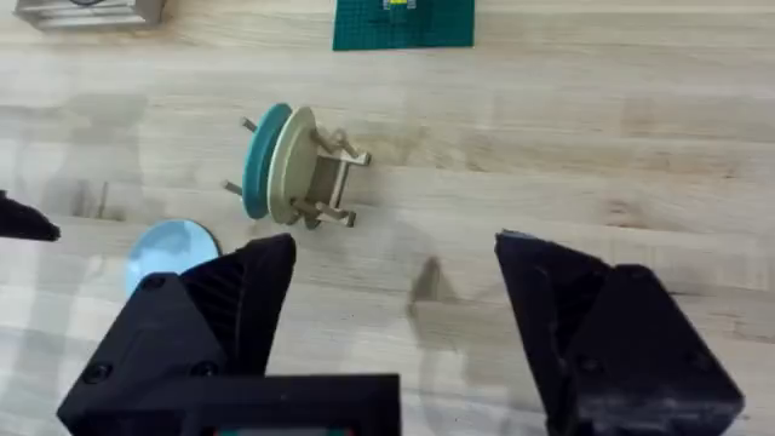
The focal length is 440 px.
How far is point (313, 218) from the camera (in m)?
0.476
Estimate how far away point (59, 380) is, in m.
0.501
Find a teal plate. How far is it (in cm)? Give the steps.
Pixel: (275, 116)
Opposite edges: (249, 216), (275, 105)
Span in pixels = sqrt((275 - 249)^2 + (216 - 105)^2) = 114 px
Physical span ≈ 10.4 cm
Distance = focal length * physical span / span in pixels = 440 * 10.4 / 114 = 40.1 cm
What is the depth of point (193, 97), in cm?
54.1
